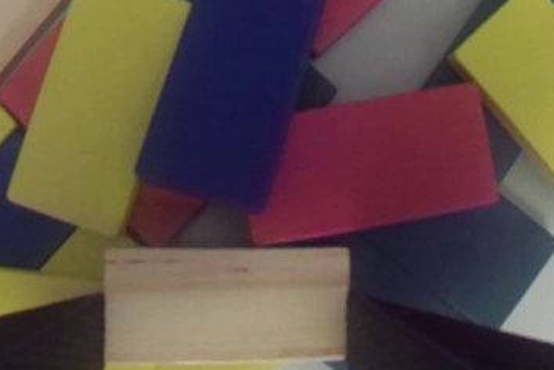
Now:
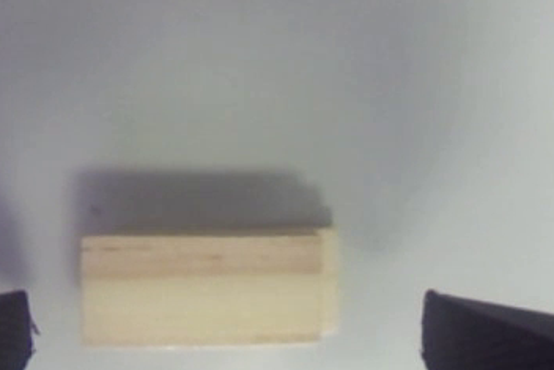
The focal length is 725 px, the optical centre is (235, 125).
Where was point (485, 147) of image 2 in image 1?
out of view
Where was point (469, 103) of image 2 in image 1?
out of view
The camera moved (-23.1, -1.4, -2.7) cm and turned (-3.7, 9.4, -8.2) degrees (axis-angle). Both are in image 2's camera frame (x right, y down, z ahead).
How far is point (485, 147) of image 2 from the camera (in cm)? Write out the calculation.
In image 1: out of view, so can't triangulate
Depth ≈ 13.7 cm
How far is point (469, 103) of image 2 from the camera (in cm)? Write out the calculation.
In image 1: out of view, so can't triangulate
Depth ≈ 13.7 cm
